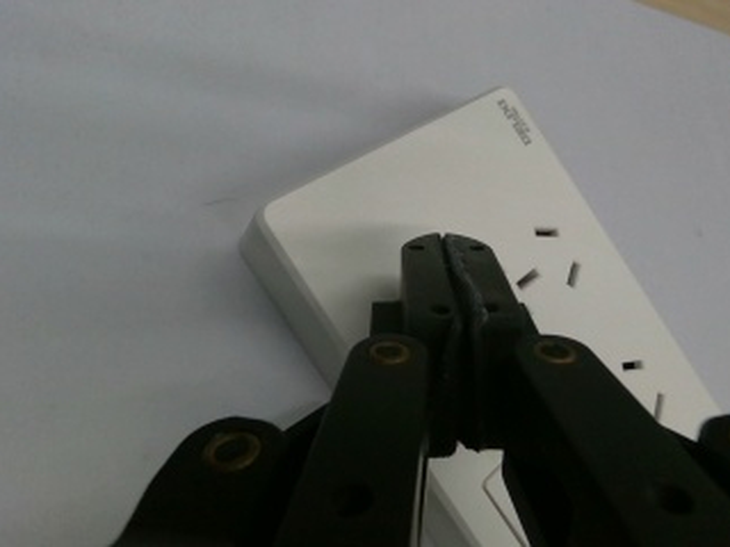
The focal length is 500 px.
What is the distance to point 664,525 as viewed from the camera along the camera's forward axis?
0.04 metres

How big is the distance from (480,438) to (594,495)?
2.9 centimetres

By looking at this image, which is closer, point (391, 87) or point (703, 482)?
point (703, 482)

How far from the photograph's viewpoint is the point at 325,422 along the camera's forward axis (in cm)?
6.1

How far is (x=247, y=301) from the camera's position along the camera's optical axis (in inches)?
4.97

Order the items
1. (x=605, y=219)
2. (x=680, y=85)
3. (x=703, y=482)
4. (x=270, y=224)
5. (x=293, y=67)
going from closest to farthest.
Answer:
(x=703, y=482) < (x=270, y=224) < (x=293, y=67) < (x=605, y=219) < (x=680, y=85)

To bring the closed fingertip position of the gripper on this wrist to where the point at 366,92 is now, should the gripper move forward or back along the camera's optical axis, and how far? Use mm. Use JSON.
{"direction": "forward", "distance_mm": 41}

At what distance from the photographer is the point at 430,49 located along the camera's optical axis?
165 mm

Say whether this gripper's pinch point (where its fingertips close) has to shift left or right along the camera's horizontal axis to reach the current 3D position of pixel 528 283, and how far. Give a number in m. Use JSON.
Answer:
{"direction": "right", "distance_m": 0.022}

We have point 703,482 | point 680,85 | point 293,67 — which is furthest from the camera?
point 680,85

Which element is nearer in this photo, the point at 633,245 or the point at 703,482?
the point at 703,482

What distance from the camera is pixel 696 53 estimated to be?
21.5cm

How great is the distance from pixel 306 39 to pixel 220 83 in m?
0.03

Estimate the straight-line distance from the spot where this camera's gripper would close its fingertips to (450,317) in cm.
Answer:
3.4

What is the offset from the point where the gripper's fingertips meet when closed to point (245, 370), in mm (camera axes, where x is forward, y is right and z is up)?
(10, -48, -16)

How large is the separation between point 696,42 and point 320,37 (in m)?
0.18

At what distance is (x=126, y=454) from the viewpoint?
11.0 cm

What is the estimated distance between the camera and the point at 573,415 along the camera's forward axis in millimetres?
58

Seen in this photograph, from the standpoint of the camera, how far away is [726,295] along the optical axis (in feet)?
0.60

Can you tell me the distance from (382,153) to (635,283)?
0.268 feet

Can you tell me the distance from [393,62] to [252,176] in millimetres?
63

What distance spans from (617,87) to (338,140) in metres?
0.12

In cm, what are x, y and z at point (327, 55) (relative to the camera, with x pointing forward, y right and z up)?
(15.2, -1.1, 6.6)

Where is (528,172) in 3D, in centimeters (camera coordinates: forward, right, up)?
(13.4, 4.5, 2.8)

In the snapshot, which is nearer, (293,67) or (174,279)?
(174,279)

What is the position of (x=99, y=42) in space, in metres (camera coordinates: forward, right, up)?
(0.131, -0.067, 0.059)

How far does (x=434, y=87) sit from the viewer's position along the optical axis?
0.16 metres
